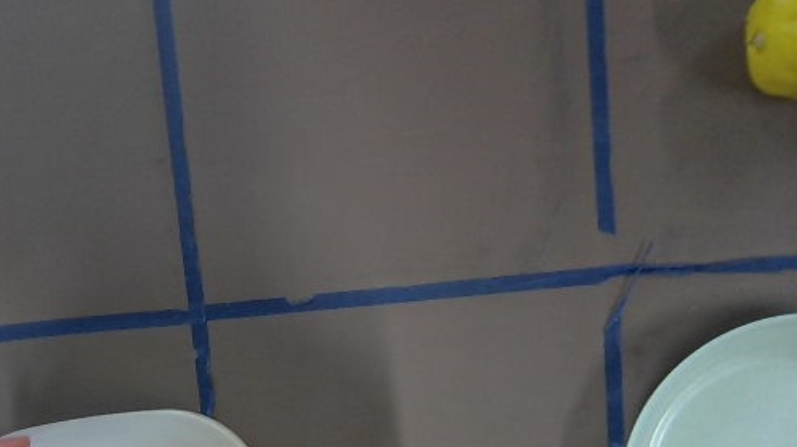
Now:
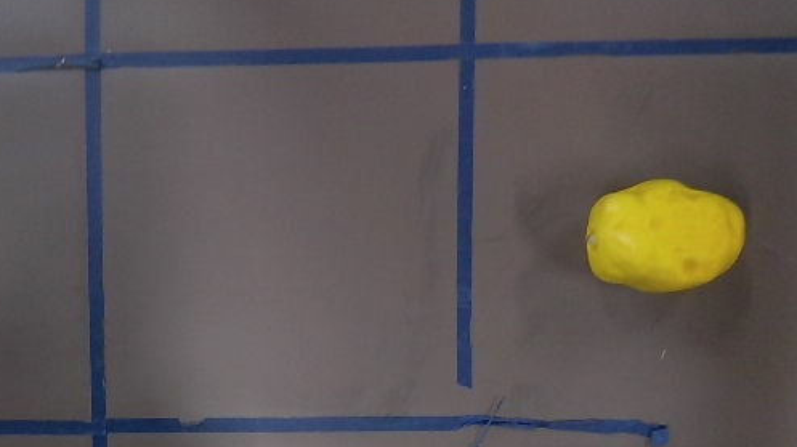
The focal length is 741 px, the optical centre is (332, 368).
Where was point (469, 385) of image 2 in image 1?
[612, 231]
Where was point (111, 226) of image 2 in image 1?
[192, 83]
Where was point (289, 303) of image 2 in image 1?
[401, 154]
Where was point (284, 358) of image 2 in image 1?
[400, 218]
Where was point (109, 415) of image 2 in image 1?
[208, 301]
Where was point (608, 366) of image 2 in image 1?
[769, 194]
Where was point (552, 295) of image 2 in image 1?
[702, 118]
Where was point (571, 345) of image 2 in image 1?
[726, 174]
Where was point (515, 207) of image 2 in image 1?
[655, 18]
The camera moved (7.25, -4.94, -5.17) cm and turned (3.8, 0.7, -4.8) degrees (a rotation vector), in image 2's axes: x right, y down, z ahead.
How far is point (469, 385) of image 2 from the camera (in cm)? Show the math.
In image 1: (612, 231)
Lens distortion: small
Corrected for the turn = (612, 231) rotated by (-3.8, -0.7, 4.8) degrees = (608, 305)
Shift in x = 608 - 469 = 139 px
Pixels from centre = 608 - 332 = 276 px
Depth = (focal length · move right - pixels from centre · move ahead) / shift = (741 · 7.25 - 276 · (-5.17)) / 139 = (5372.25 - (-1426.92)) / 139 = 6799.17 / 139 = 48.9 cm
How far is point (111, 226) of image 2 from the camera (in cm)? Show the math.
In image 1: (192, 83)
Lens distortion: small
Corrected for the turn = (192, 83) rotated by (-3.8, -0.7, 4.8) degrees = (208, 127)
Shift in y = 127 - 226 = -99 px
Pixels from centre = 127 - 368 = -241 px
Depth = (focal length · move down - pixels from centre · move ahead) / shift = (741 · (-4.94) - (-241) · (-5.17)) / (-99) = (-3660.54 - 1245.97) / (-99) = -4906.51 / (-99) = 49.6 cm
